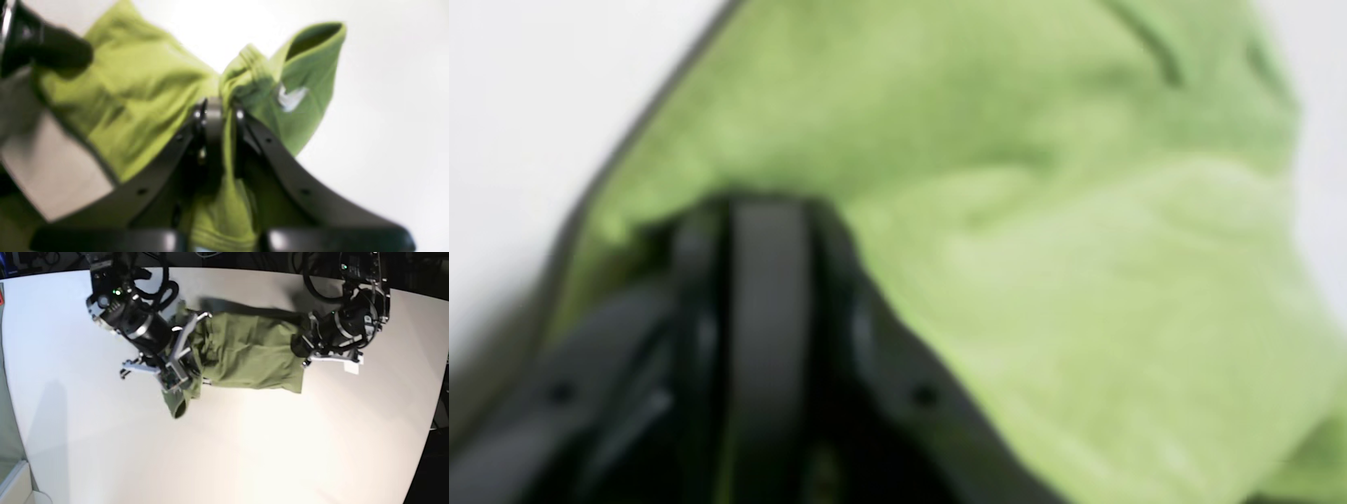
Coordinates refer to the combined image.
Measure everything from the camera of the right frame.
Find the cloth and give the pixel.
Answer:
(1021, 141)

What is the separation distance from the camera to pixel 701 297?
96 mm

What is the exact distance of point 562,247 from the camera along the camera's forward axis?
0.350 ft

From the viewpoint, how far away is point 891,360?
0.093m

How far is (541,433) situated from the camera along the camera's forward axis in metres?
0.075

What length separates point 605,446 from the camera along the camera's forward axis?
0.260ft

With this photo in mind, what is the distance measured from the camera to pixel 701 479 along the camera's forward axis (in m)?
0.098

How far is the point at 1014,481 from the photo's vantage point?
77 millimetres
